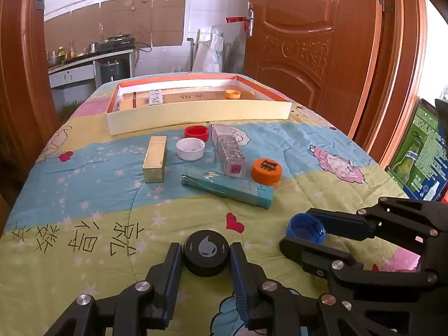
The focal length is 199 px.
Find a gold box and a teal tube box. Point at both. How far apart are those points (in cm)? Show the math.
Gold box: pixel (154, 159), depth ~ 17.5 cm
Teal tube box: pixel (228, 186), depth ~ 16.2 cm
Gap in the image plane ~ 7.0 cm
Depth gap = 17.5 - 16.2 = 1.3 cm
Straight-line distance = sqrt(gap in the image plane**2 + depth gap**2) = sqrt(7.0**2 + 1.3**2) = 7.1 cm
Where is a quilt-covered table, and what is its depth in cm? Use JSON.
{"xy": [79, 198], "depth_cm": 15.4}
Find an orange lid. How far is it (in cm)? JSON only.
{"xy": [266, 172], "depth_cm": 17.5}
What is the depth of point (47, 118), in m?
0.231
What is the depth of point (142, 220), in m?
0.144
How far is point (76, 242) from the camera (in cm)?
12.2
